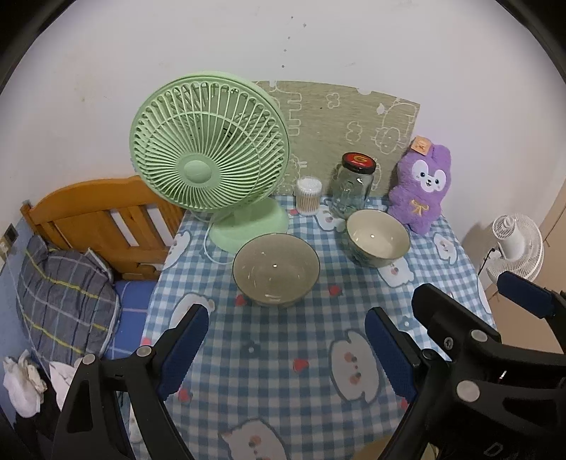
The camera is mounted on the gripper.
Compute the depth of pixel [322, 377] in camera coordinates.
271mm.
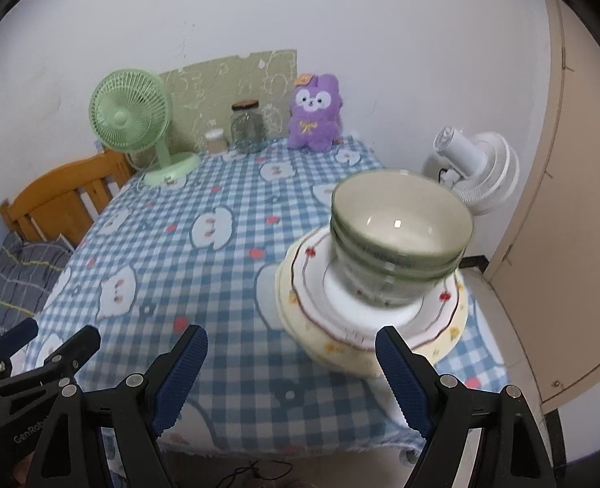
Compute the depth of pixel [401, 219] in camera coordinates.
238mm.
